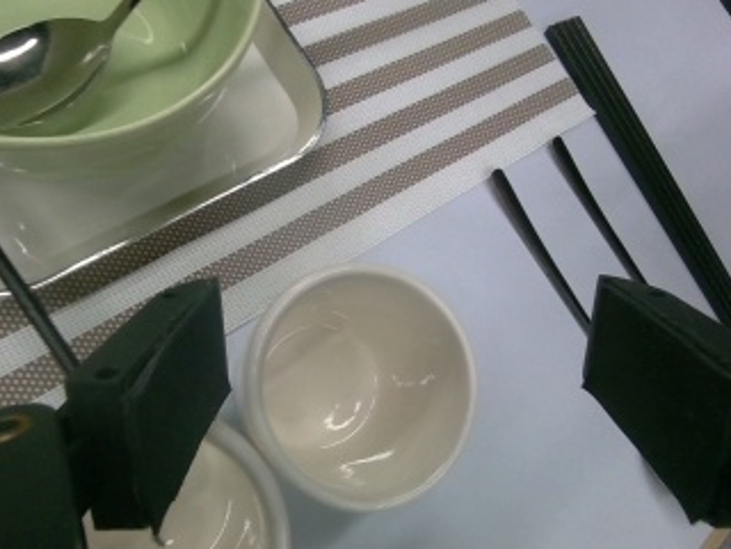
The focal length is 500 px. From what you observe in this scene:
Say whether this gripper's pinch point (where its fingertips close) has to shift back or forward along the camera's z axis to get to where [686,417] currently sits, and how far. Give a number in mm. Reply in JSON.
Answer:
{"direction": "back", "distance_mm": 39}

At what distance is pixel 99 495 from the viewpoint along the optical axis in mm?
64

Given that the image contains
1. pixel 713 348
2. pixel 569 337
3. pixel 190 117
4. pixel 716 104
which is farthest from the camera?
pixel 716 104

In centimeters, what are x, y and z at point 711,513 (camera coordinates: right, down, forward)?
(5.0, 3.4, 7.1)

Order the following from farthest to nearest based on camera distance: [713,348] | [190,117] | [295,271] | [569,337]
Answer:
[569,337] > [295,271] > [190,117] > [713,348]

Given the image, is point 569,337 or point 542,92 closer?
point 569,337

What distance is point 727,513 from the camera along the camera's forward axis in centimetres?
7.1

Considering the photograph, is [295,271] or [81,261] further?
[295,271]

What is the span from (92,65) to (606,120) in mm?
248

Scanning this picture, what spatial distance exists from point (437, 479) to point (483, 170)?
0.157m

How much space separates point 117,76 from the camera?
0.590 ft

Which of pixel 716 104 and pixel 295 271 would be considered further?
pixel 716 104

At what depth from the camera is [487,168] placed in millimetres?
240

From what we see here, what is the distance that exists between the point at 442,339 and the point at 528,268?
0.353ft

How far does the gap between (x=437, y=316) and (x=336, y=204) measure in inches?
3.42

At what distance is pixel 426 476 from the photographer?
0.127m

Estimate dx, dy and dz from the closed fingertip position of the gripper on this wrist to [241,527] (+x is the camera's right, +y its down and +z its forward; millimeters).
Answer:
(-37, 51, 1)

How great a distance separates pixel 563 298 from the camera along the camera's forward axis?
237 mm

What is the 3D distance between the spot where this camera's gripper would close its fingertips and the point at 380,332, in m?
0.067

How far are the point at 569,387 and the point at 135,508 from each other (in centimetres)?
20.5

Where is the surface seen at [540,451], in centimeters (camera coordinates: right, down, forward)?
(7.5, 7.6, 21.4)

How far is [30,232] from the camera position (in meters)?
0.166

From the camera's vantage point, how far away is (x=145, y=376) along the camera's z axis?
2.61 inches

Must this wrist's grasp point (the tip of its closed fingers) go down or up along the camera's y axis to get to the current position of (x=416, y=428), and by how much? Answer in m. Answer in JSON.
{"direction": "down", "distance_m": 0.040}

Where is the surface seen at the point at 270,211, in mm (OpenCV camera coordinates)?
(-38, -25, 199)

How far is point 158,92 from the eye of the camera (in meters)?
0.182

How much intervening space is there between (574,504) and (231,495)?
16.3 centimetres
